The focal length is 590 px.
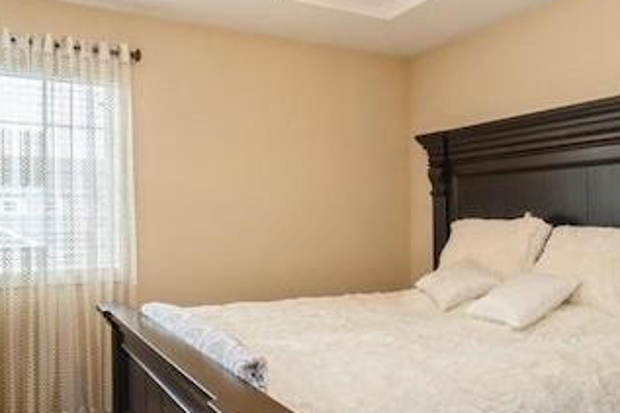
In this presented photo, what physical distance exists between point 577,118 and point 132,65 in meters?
2.56

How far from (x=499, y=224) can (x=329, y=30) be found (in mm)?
1705

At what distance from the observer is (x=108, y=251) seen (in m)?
3.52

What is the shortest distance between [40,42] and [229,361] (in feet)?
8.24

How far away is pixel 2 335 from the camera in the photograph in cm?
325

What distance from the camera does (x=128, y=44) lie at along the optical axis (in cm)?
367

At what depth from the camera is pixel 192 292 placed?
379 cm

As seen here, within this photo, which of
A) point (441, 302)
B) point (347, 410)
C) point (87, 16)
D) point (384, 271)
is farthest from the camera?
point (384, 271)

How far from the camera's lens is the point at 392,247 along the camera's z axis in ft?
14.9

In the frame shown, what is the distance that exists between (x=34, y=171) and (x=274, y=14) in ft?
5.48

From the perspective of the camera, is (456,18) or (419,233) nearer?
(456,18)

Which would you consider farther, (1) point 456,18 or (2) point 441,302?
(1) point 456,18

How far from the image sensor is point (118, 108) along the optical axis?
11.7 feet

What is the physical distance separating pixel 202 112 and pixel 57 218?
43.1 inches

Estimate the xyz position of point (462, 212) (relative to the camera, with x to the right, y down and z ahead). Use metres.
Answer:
(1.02, 0.05, 3.92)

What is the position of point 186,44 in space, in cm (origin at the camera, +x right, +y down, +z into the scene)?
(-77, -101, 384)

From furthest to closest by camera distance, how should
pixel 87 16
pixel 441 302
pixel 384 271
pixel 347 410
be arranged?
pixel 384 271 > pixel 87 16 > pixel 441 302 > pixel 347 410

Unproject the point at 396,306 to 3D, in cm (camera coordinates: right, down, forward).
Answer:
(47, 54, 315)

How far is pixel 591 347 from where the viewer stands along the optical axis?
83.4 inches

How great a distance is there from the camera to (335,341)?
90.5 inches

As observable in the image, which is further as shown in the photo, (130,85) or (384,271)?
(384,271)

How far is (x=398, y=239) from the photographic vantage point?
457 centimetres

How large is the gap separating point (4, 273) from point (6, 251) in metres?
0.12
